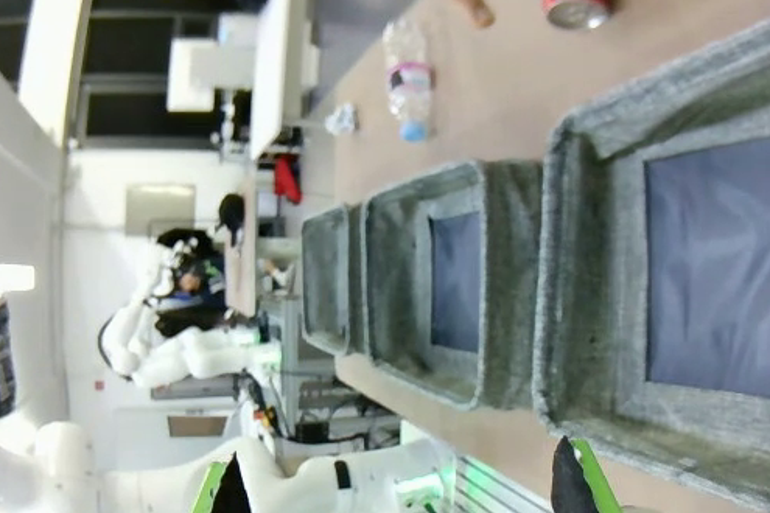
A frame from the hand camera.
Query: Distance of the bottle at x=406, y=56 from the lens, in inches?
Result: 27.9 inches
Query: Give me the depth of the blue cap at x=413, y=131. Measure in inches.
Result: 27.4 inches
Query: Would you mind estimating how wide the bottle at x=406, y=56 is, in inches?
Result: 2.2 inches
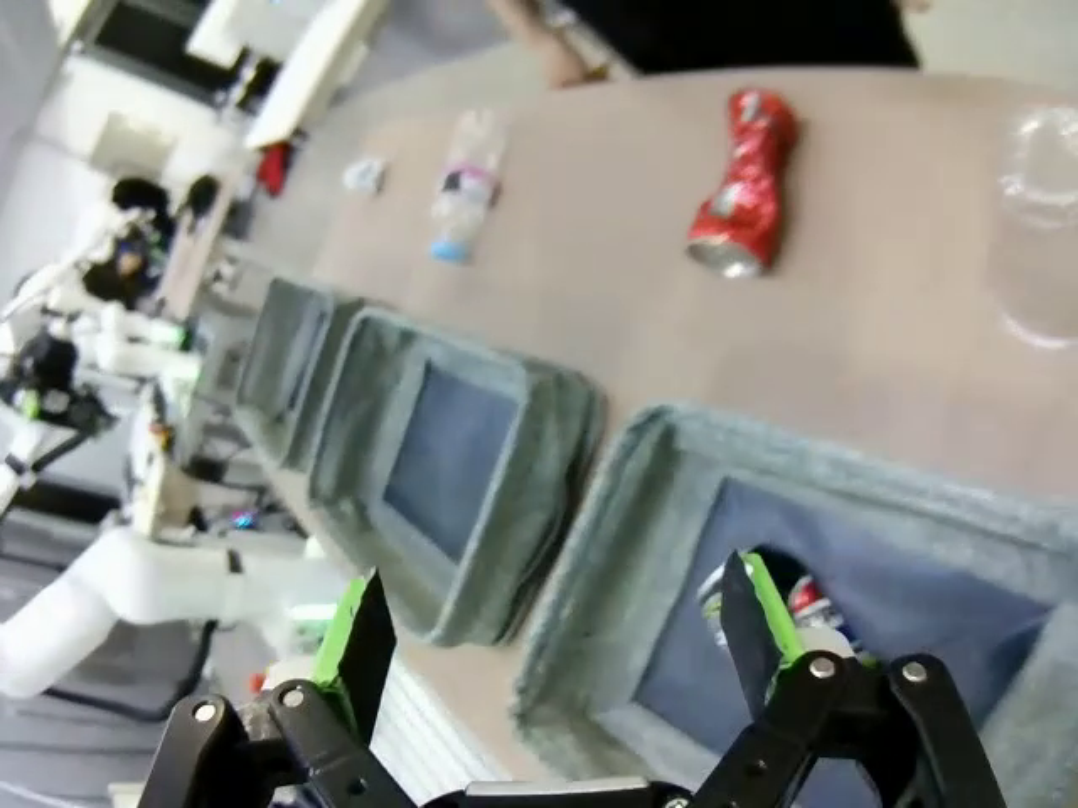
Query: Distance of the blue cap at x=447, y=251 from the lens, in inches?
Result: 23.9 inches
Query: Give me the depth of the red can at x=735, y=231. Measure in inches.
Result: 13.7 inches
